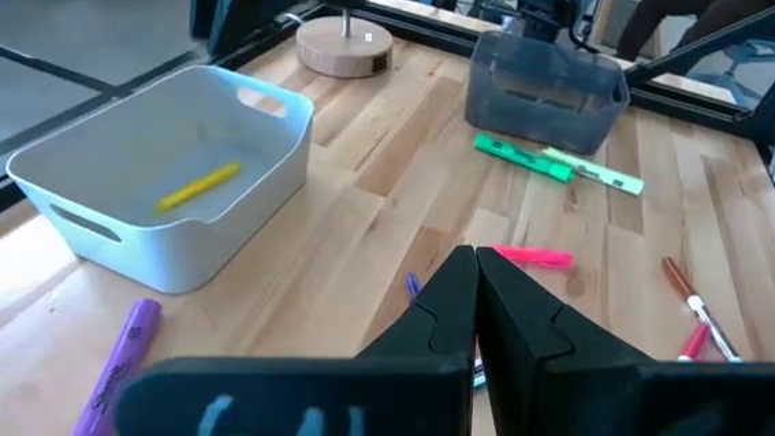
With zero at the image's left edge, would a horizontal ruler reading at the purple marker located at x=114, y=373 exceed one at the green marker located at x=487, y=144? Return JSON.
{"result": "no"}

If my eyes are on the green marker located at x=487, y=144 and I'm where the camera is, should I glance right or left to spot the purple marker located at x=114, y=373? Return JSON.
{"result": "left"}

